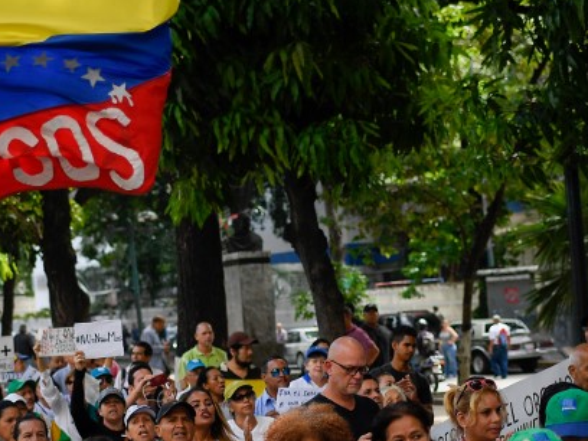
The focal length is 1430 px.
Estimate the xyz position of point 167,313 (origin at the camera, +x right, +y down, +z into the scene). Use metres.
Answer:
(-5.18, 3.82, 58.64)

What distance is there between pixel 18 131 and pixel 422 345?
27463 millimetres

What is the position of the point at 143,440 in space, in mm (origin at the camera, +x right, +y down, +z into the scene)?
(-915, 1335, 8630)

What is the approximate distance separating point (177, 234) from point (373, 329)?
10.3ft

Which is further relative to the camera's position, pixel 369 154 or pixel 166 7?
pixel 369 154

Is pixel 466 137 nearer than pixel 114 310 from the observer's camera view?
Yes

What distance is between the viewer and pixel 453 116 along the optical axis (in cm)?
1651

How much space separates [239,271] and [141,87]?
1375 centimetres

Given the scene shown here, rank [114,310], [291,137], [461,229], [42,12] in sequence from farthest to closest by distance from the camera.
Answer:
[114,310]
[461,229]
[291,137]
[42,12]

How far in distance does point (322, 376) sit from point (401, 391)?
1867 millimetres

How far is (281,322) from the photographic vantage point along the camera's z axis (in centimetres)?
5565

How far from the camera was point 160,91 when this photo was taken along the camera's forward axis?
7.04 metres

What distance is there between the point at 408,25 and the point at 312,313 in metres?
31.3

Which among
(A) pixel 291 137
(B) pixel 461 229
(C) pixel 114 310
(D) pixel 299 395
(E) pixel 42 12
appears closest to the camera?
(E) pixel 42 12

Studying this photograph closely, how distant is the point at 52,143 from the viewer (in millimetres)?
6860

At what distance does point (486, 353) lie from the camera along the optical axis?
36128 millimetres

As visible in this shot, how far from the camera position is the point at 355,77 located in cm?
1224

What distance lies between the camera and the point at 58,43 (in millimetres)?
6903

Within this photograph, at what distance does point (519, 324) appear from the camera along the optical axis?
1564 inches

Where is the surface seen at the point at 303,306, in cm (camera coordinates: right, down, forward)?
(28, 261, 4337)

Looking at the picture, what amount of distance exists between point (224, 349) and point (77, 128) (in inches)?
382

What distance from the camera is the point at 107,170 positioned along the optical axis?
22.7ft

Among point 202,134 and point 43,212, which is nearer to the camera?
point 202,134
